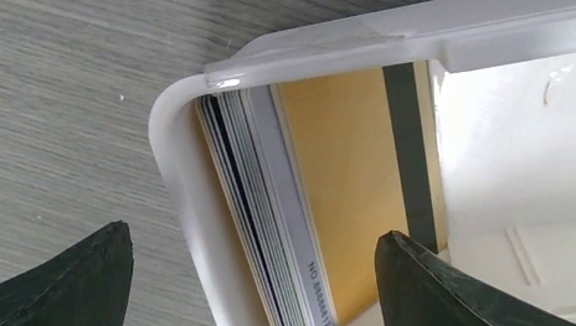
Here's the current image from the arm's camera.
(1) Which is nearest the camera out of the point at (96, 258) and the point at (50, 84)?
Solution: The point at (96, 258).
(2) Report the depth value at the point at (415, 203).
Solution: Approx. 16.7 cm.
(3) Quick one: depth of the point at (60, 91)?
Solution: Approx. 19.4 cm.
(4) Please tell me the depth of the point at (52, 294) as seen from the camera.
Solution: Approx. 9.0 cm.
